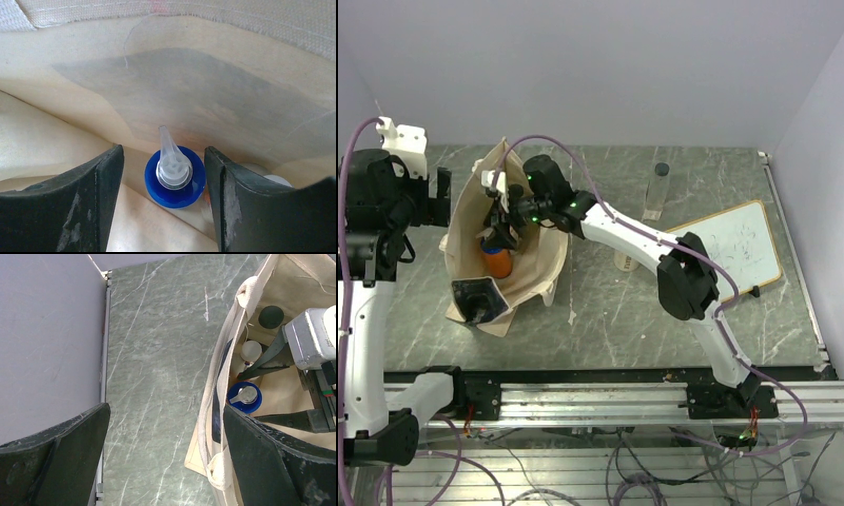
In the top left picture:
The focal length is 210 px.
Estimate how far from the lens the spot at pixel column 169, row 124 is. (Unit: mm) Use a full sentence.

Measured from the camera, the spot at pixel column 169, row 124 is 189 millimetres away.

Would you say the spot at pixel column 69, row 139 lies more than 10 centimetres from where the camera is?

Yes.

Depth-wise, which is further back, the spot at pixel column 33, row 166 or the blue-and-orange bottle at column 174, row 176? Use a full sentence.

Ranking the spot at pixel column 33, row 166 and the blue-and-orange bottle at column 174, row 176 by depth, the farther comes out as the spot at pixel column 33, row 166.

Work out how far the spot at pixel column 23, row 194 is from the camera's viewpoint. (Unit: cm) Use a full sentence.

The spot at pixel column 23, row 194 sits 5.8 centimetres from the camera.

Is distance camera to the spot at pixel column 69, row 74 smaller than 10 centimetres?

No.

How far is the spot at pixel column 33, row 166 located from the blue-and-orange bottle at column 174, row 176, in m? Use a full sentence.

distance from the spot at pixel column 33, row 166 to the blue-and-orange bottle at column 174, row 176 is roughly 0.142 metres

